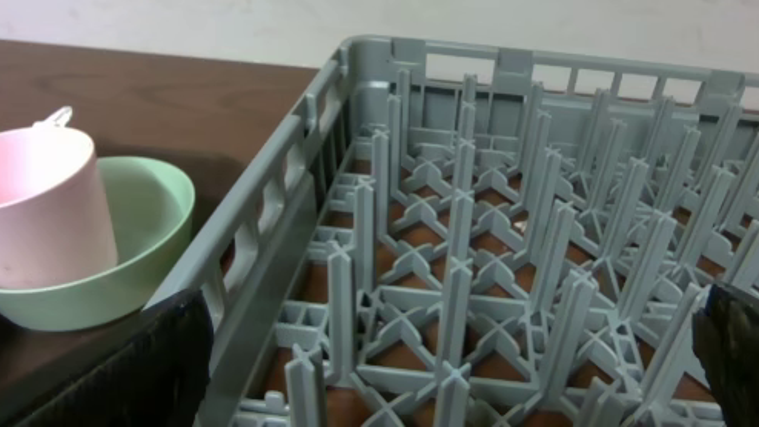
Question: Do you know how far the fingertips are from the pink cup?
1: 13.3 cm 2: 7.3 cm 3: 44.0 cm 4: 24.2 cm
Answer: 4

